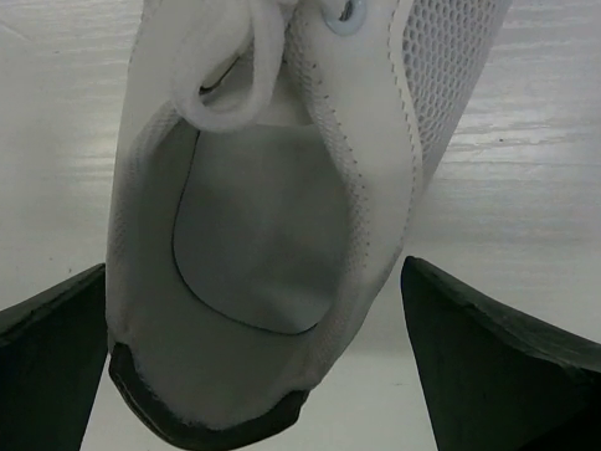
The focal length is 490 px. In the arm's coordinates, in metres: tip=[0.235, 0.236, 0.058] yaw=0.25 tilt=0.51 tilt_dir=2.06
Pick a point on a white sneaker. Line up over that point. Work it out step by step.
White sneaker: pixel (270, 180)
Spot straight below the gripper: (273, 232)
Gap right in the image ≈ -0.001 m
Gap up in the image ≈ 0.020 m
Image right, in the arm's axes = (cos(yaw), sin(yaw)) = (cos(0.25), sin(0.25)) = (0.969, 0.247)
Image up, in the arm's axes = (-sin(yaw), cos(yaw)) = (-0.247, 0.969)
Move = gap right · image right + gap up · image up = -0.001 · (0.969, 0.247) + 0.020 · (-0.247, 0.969) = (-0.006, 0.019) m
New position = tip + move = (0.235, 0.236) + (-0.006, 0.019) = (0.229, 0.255) m
Distance to move = √((-0.006)² + 0.019²) = 0.01992 m
Lined up before moving (within 0.02 m)? 0.01992 < 0.02, so yes
